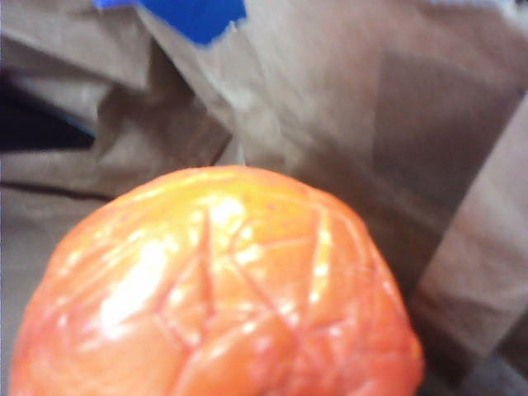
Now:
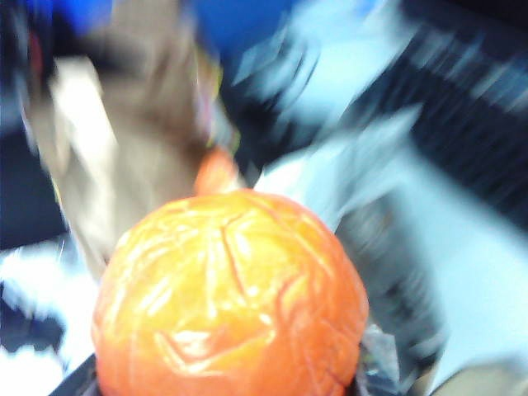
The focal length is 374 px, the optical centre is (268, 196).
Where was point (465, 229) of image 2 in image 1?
out of view
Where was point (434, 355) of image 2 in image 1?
out of view
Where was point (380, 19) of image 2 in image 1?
out of view
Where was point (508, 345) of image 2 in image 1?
out of view
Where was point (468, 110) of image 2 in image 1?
out of view
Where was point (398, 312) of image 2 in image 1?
out of view
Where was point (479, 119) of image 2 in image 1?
out of view
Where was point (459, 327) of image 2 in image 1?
out of view
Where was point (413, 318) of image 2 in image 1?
out of view
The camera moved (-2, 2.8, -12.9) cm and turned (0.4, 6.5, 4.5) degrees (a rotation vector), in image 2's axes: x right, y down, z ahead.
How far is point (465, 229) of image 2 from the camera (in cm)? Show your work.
Same point in image 1: out of view, so can't triangulate
Depth ≈ 43.0 cm
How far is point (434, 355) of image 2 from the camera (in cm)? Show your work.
Same point in image 1: out of view, so can't triangulate
Depth ≈ 39.5 cm
